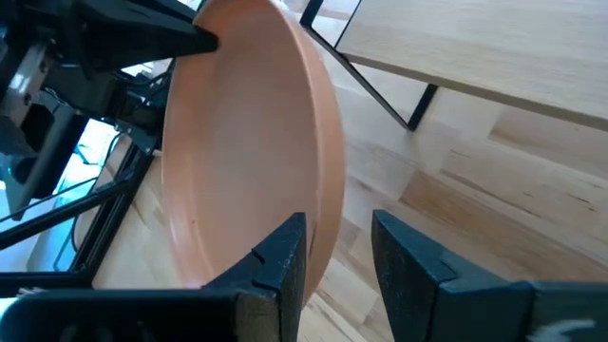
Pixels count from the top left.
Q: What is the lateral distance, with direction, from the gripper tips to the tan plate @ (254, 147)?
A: left by 0.04 metres
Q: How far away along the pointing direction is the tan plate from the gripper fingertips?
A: 0.08 metres
